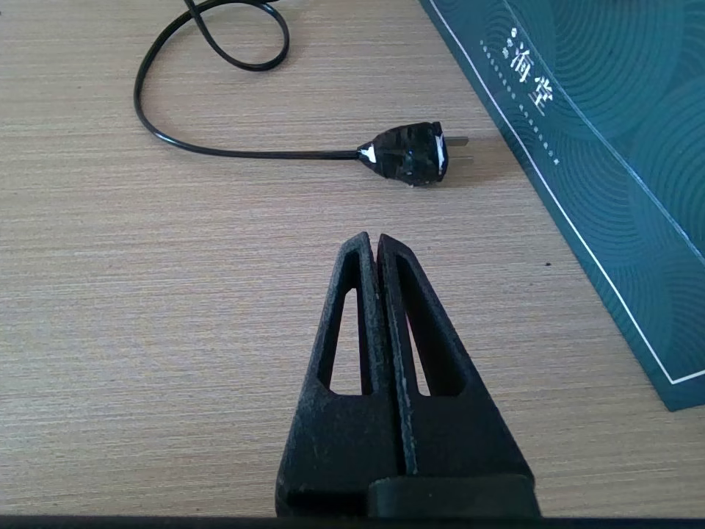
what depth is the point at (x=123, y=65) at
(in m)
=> about 0.265 m
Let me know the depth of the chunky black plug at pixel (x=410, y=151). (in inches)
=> about 9.1 in
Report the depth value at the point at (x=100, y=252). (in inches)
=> about 8.6 in
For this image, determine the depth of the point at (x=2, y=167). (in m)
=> about 0.233 m
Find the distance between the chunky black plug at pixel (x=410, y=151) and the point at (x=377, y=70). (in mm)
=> about 74 mm
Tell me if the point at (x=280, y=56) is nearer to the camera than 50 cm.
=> yes
